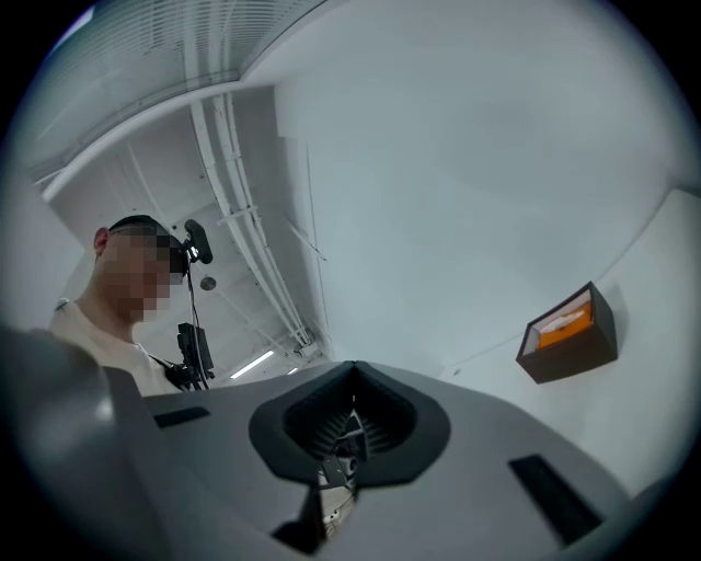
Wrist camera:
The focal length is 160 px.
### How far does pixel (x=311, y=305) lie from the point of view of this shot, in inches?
104.5 in

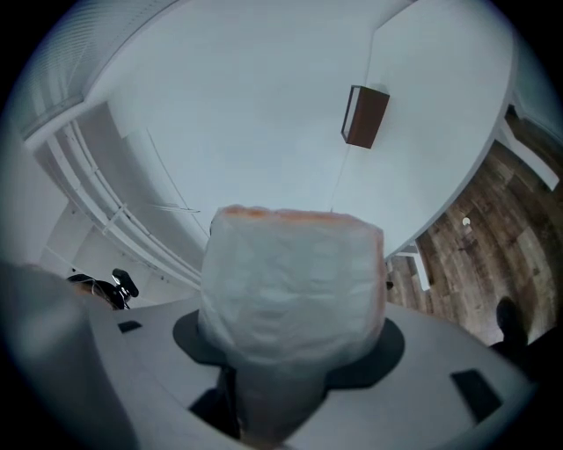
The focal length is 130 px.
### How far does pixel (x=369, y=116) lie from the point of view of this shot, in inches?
12.9 in

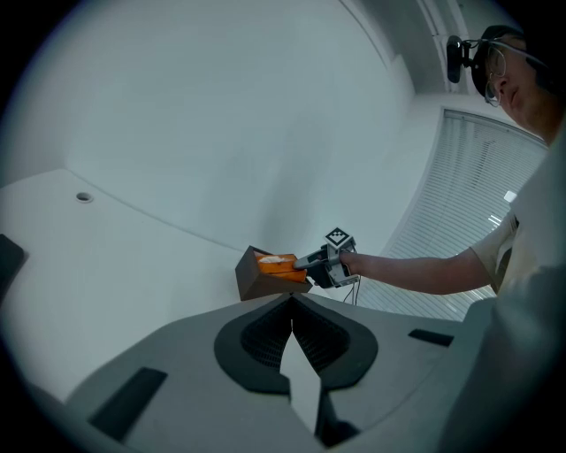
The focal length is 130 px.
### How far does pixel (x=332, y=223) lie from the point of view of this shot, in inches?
26.1 in

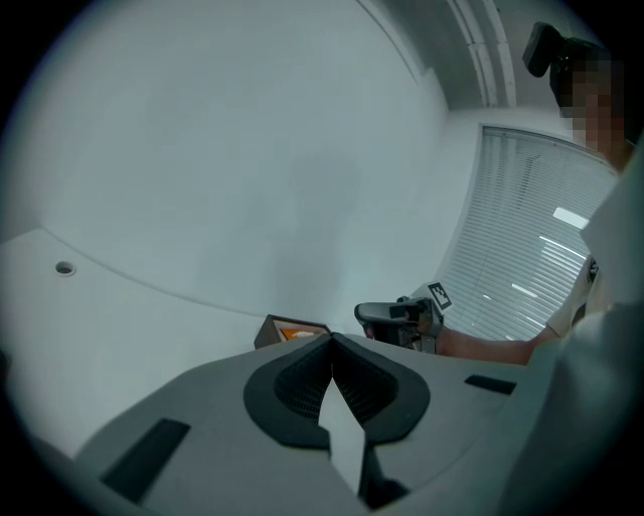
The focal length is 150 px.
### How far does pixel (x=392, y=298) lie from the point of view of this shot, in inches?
30.2 in

